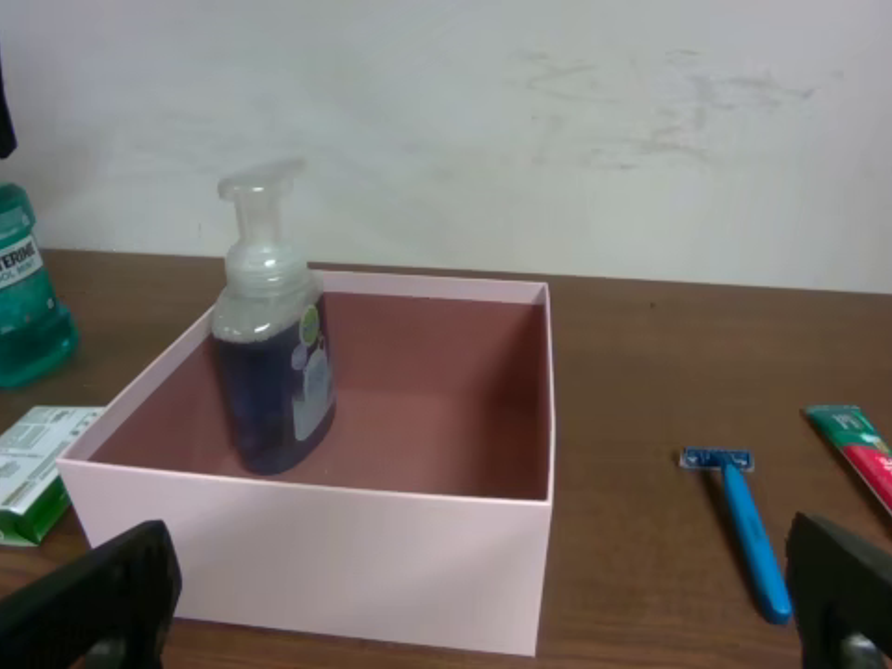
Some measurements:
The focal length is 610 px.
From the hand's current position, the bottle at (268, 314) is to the left.
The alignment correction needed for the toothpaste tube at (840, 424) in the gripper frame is 24 centimetres to the right and 15 centimetres down.
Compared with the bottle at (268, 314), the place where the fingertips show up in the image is lower.
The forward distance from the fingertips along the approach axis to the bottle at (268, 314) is 22 centimetres.
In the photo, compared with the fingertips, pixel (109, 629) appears lower.
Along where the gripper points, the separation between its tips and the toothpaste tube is 26 centimetres.
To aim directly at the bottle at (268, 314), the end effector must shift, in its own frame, down.
